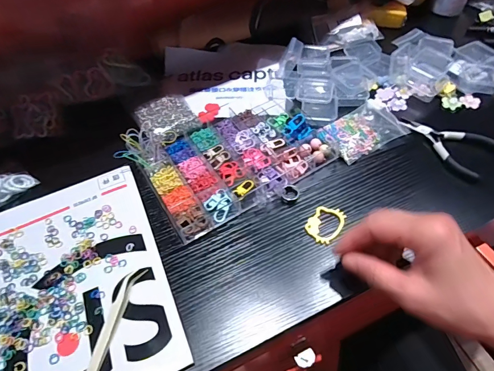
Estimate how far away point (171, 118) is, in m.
0.46
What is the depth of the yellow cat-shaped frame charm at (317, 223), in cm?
36.7
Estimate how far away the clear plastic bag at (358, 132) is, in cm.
43.4
